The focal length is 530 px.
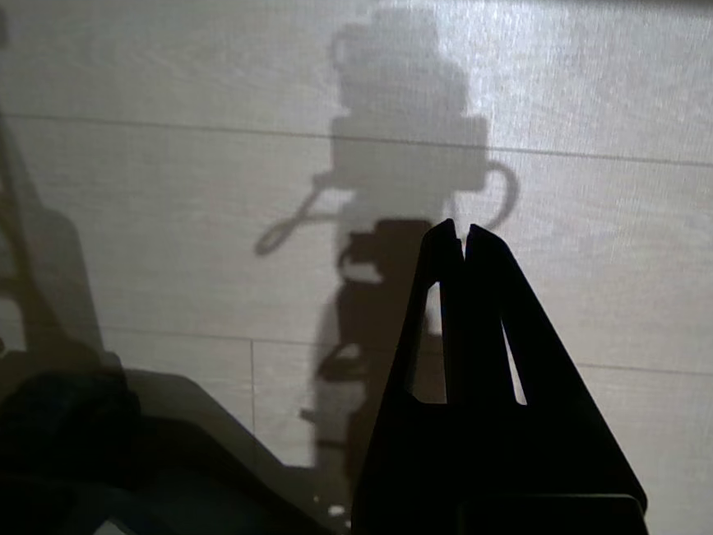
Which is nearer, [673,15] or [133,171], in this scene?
[673,15]

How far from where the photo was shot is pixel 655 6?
384 mm

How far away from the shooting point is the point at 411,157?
449mm

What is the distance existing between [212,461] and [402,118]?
39.8cm

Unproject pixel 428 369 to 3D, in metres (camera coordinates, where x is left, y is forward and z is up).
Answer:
(-0.068, 0.494, -0.096)

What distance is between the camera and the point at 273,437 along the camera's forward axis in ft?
1.82

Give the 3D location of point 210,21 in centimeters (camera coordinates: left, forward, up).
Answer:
(11.7, 44.1, 19.9)

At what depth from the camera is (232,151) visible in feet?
1.54

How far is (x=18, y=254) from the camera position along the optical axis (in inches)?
20.92

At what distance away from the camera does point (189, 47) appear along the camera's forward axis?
0.45m

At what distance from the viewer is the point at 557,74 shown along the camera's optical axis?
16.16 inches

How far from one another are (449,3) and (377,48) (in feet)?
0.22

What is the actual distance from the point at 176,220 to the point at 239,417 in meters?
0.21

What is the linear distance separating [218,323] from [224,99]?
0.21m

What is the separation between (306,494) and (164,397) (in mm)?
177

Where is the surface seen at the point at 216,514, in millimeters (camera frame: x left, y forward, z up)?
(125, 499, -223)

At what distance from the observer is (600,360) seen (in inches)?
18.83

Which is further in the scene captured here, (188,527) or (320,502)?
(320,502)

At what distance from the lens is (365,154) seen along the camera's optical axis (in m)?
0.45

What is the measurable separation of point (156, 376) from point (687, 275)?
514 millimetres
